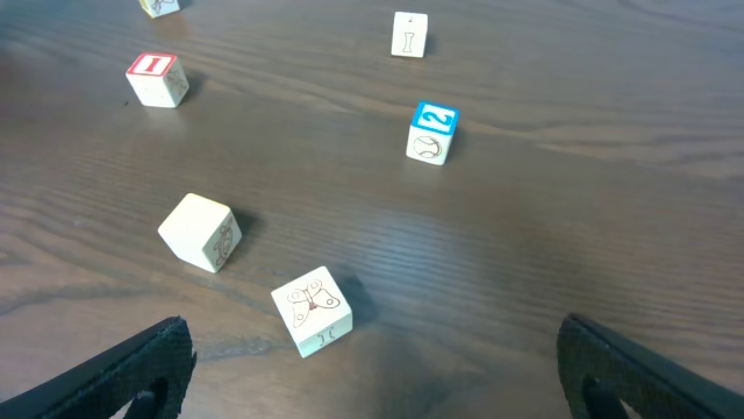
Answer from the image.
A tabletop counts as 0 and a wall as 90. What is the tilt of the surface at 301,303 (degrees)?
6
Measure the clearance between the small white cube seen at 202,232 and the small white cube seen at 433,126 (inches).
4.9
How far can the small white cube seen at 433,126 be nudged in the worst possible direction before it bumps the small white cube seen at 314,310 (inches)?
4.5
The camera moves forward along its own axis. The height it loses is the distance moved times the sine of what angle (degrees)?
54
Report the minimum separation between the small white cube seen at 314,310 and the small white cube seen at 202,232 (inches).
1.8
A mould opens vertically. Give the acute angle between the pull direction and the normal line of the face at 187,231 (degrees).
3
